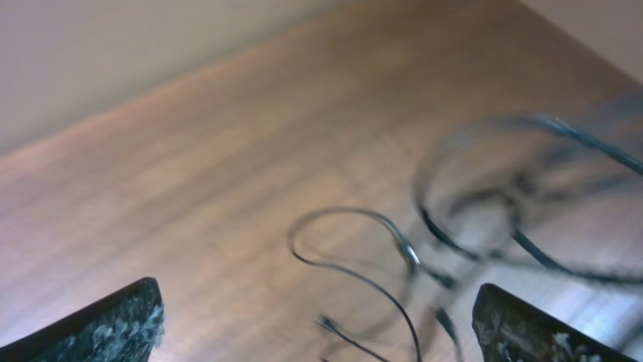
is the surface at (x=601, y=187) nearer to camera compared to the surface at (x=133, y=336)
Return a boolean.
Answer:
false
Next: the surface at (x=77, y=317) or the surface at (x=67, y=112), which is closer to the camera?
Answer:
surface at (x=77, y=317)
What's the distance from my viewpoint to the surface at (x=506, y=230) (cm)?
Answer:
46.1
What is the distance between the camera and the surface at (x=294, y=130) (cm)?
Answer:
51.5
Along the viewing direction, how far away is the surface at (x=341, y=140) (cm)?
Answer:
51.2
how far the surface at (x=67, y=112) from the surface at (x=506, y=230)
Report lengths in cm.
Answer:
66.8
